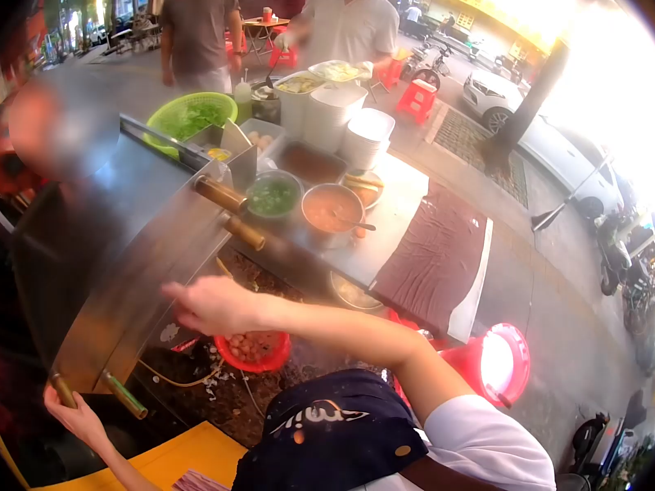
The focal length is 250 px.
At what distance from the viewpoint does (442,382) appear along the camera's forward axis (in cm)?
23.6

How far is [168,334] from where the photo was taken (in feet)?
2.430

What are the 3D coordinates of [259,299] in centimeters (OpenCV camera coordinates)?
(-7.8, 6.2, 28.0)

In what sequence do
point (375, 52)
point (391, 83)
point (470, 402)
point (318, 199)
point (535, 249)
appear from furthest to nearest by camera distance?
point (391, 83) → point (535, 249) → point (375, 52) → point (318, 199) → point (470, 402)

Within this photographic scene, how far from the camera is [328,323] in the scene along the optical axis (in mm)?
287

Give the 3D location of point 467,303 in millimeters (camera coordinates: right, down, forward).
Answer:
(476, 197, 747)

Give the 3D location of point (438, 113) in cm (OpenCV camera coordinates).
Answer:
(180.0, -216.1, 340.5)

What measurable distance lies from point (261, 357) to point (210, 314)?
40.48 inches

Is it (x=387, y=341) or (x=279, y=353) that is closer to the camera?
(x=387, y=341)

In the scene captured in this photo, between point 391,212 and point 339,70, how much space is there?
1.816ft

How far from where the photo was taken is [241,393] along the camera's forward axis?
3.850ft

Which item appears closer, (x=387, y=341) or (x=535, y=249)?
(x=387, y=341)

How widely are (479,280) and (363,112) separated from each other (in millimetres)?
753

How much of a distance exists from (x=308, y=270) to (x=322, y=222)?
42.7cm

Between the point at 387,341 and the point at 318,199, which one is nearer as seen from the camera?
the point at 387,341

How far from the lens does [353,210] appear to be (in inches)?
29.13

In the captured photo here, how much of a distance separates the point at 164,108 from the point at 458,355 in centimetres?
159.0

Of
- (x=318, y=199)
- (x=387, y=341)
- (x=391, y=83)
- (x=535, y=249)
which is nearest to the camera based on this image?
(x=387, y=341)

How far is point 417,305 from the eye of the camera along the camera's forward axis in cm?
71.3

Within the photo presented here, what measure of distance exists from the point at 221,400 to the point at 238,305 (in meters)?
1.244

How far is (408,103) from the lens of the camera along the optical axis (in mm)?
3101

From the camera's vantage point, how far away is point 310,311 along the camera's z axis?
0.292 metres

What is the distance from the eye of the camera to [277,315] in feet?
0.888
